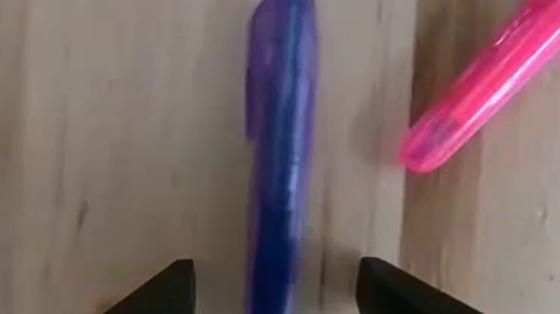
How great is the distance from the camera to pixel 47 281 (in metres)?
0.11

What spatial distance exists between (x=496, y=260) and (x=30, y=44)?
0.12 m

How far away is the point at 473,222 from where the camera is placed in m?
0.12

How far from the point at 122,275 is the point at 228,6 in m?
0.07

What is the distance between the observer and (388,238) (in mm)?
114

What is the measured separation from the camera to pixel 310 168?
4.40 inches

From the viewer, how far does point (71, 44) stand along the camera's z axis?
110 mm

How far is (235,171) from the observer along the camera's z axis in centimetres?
11.2

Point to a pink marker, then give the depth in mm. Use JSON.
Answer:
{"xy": [527, 47], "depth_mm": 108}

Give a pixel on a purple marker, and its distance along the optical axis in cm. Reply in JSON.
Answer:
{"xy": [282, 181], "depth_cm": 10.6}

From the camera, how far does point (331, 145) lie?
113 mm

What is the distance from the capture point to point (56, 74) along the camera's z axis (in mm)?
110

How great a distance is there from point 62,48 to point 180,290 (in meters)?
0.06

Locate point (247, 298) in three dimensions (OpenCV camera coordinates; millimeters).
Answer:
(-8, 32, 109)

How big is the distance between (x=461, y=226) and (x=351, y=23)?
2.09 inches

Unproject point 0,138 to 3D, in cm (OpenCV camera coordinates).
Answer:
(-6.6, -0.5, 10.9)
